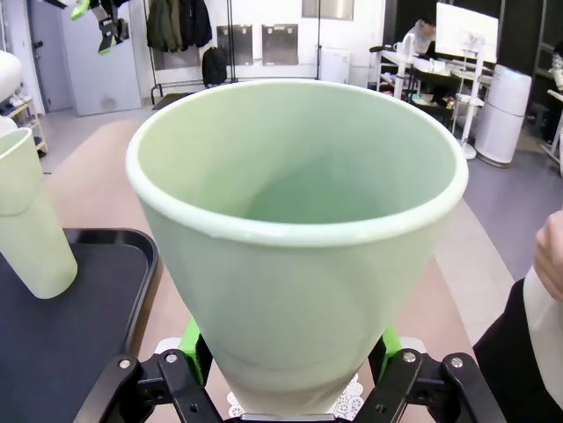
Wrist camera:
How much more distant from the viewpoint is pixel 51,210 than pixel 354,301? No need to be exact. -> Around 19 centimeters deeper.
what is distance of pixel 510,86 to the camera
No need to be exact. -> Approximately 189 centimeters.
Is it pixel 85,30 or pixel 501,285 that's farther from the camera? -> Pixel 85,30, I'd say.
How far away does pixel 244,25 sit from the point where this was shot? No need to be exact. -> Approximately 317 centimeters.
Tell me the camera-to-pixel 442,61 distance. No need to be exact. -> 214 centimeters, roughly.
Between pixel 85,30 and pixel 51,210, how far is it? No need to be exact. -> Around 392 centimeters.
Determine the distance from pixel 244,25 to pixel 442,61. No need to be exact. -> About 223 centimeters, straight-line.
